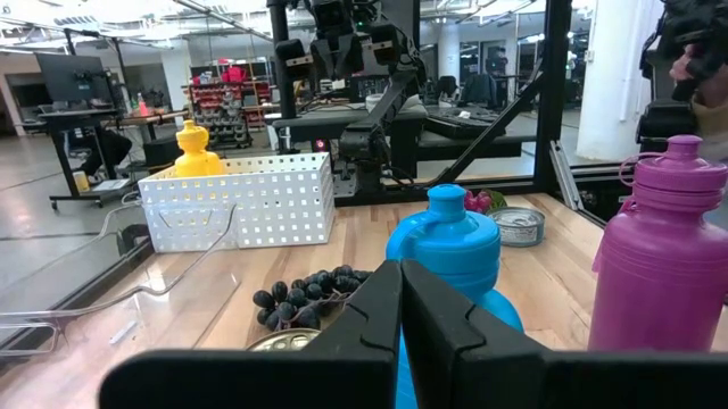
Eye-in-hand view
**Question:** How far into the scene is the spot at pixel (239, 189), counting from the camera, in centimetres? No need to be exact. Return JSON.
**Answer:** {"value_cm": 56}

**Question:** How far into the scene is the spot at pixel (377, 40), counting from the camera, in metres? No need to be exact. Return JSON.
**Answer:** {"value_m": 0.57}

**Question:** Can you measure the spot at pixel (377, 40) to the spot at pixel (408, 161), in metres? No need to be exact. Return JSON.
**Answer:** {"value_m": 0.56}

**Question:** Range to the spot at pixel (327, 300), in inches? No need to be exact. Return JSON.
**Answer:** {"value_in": 15}

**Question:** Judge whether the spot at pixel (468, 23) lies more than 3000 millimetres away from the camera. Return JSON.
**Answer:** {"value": true}

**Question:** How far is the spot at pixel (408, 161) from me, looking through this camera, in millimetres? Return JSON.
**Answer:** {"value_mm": 1104}

